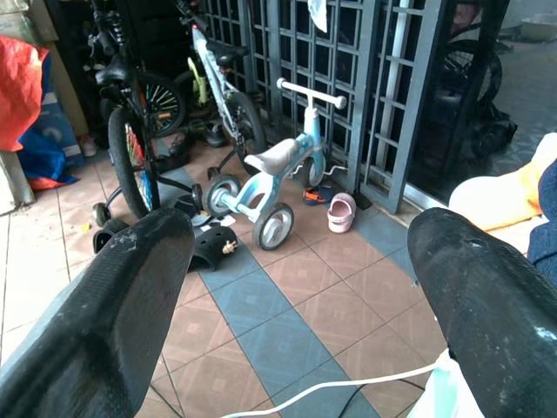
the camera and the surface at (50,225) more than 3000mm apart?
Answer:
no
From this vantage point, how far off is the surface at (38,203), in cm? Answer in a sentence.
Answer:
The surface at (38,203) is at a depth of 149.0cm.
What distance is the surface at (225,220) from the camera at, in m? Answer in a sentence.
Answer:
The surface at (225,220) is at a depth of 1.321m.
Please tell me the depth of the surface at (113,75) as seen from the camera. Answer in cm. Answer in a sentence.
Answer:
Looking through the camera, the surface at (113,75) is about 122.1cm away.
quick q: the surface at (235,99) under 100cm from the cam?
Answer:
no
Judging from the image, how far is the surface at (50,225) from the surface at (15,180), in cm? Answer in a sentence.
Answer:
From the surface at (50,225) to the surface at (15,180) it is 27.9cm.
